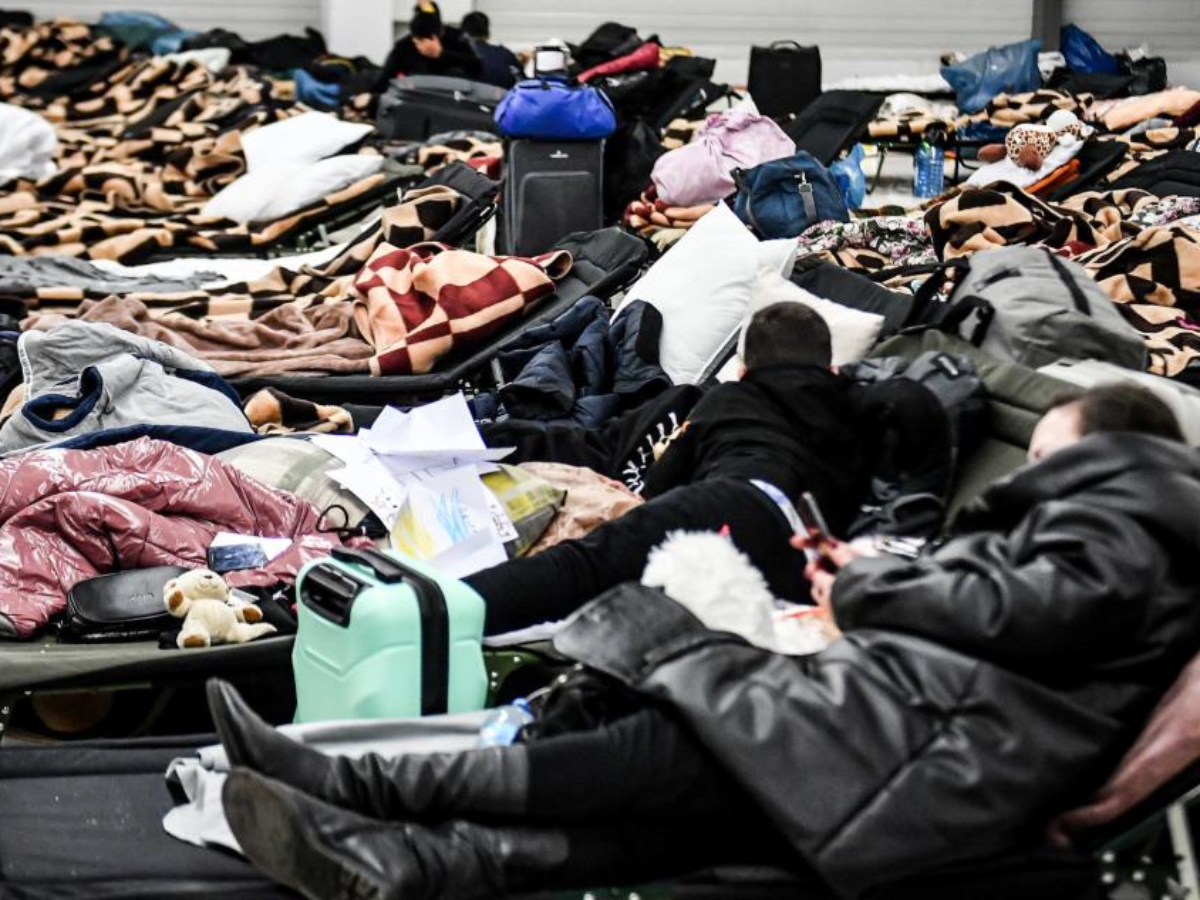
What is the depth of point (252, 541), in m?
7.480
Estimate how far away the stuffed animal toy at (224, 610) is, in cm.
688.3
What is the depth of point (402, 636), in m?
5.605
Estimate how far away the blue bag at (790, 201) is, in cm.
1153.1
